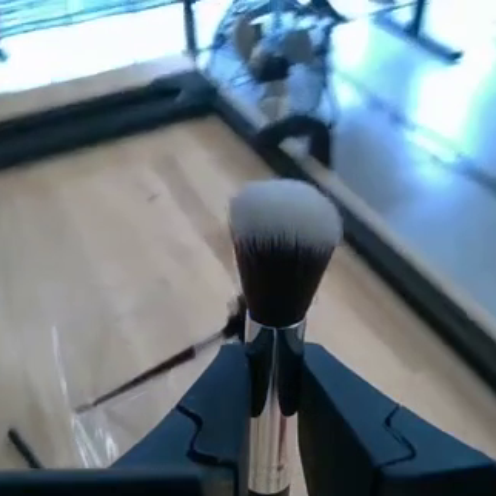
<question>Which gripper-frame move puts the fingers right at the silvery ferrule at (265, 362), in metres?</question>
<answer>Left 0.004 m, up 0.007 m, back 0.012 m.</answer>
<question>how far do I still have to push forward to be even with the brush at (160, 370)
Report lengths in metres.</question>
<answer>0.183 m.</answer>
<question>Calculate the tool-frame translation, excluding approach, that aligns the gripper with the brush at (160, 370). Report lengths in metres.</question>
<answer>Left 0.055 m, down 0.112 m.</answer>
